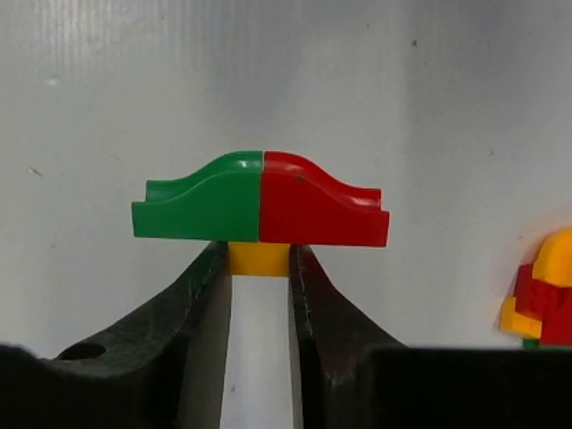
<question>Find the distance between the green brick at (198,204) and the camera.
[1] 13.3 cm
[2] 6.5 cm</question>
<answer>[1] 13.3 cm</answer>
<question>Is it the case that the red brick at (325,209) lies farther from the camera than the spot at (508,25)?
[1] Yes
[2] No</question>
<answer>[2] No</answer>
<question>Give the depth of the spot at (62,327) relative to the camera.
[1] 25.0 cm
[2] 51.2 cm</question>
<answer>[1] 25.0 cm</answer>
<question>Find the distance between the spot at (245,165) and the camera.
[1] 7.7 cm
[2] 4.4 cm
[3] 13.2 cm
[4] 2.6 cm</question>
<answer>[3] 13.2 cm</answer>
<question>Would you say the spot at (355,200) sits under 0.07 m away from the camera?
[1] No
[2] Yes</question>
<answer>[1] No</answer>
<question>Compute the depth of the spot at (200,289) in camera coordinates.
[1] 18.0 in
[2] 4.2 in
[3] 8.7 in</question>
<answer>[2] 4.2 in</answer>
